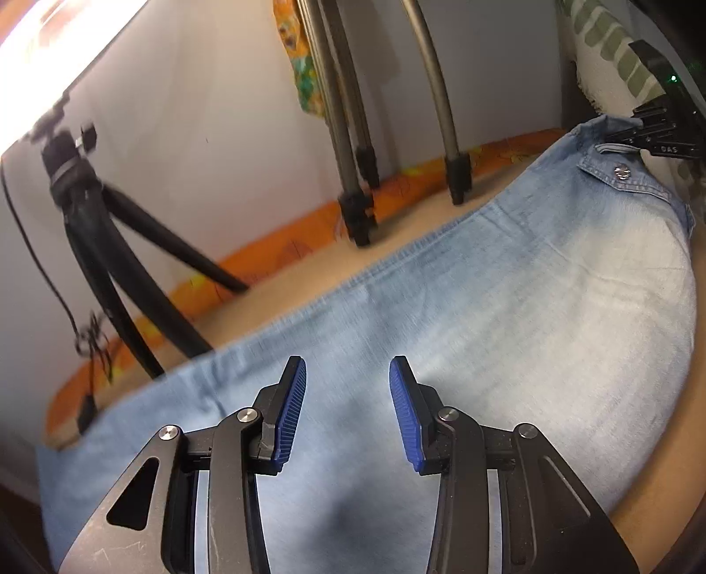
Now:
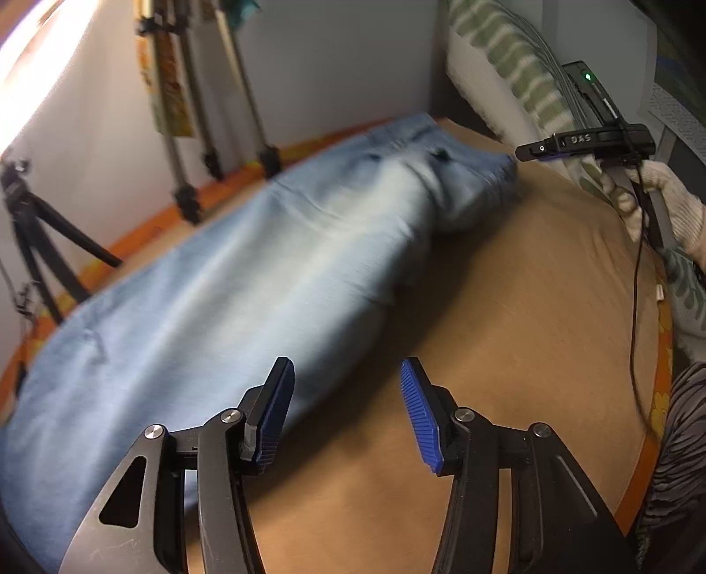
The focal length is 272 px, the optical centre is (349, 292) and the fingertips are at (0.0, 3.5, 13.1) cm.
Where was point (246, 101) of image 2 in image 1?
[439, 84]
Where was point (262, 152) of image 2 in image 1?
[449, 158]
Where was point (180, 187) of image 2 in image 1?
[347, 192]
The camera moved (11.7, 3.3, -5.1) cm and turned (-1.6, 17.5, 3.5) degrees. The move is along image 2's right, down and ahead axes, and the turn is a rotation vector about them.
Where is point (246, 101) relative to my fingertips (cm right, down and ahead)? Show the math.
Match in image 1: (439, 84)
Lens distortion: too large to triangulate
Estimated depth ≈ 21.3 cm
Right of the camera ≈ -10.6 cm
Down from the camera ≈ -19.6 cm
From the fingertips = (right, down, depth) - fingertips = (-10.6, -19.6, 21.3) - (0.0, 3.5, 13.1) = (-10.6, -23.1, 8.2) cm
Would closing now pinch that exact spot? no
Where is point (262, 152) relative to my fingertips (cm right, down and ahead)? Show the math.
Match in image 1: (449, 158)
Lens distortion: too large to triangulate
Estimated depth ≈ 26.3 cm
Right of the camera ≈ -9.7 cm
Down from the camera ≈ -15.6 cm
From the fingertips = (right, down, depth) - fingertips = (-9.7, -15.6, 26.3) - (0.0, 3.5, 13.1) = (-9.7, -19.1, 13.2) cm
Would closing now pinch that exact spot? no
